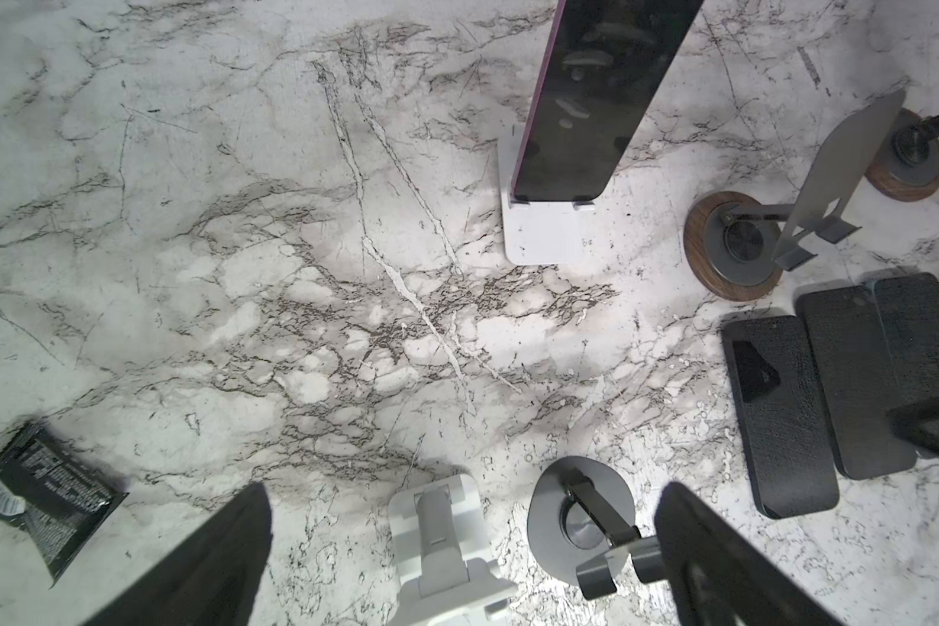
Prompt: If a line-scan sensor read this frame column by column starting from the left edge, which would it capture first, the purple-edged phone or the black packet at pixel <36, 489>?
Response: The black packet.

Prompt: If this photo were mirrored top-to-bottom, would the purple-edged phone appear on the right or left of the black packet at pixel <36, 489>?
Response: Right.

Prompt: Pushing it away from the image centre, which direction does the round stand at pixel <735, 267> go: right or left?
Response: Right.

